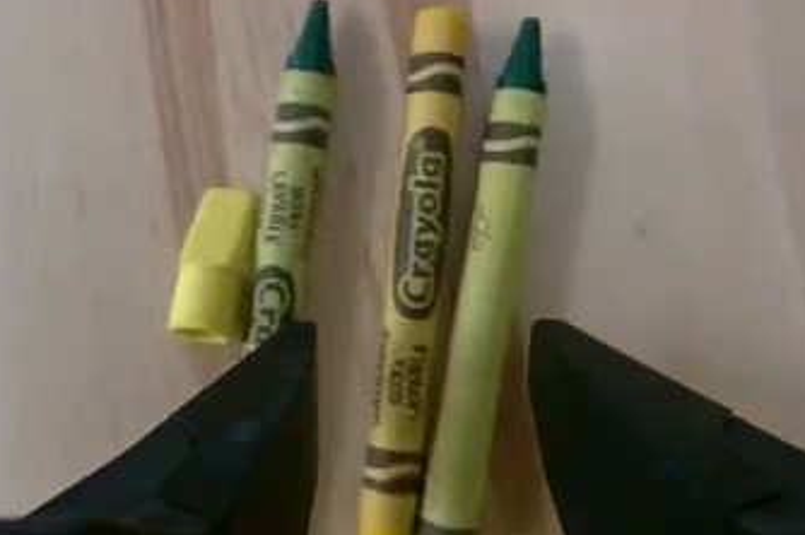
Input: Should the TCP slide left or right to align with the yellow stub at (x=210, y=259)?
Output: Left.
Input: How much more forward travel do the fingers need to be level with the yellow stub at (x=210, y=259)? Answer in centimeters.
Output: 1.5 centimetres.
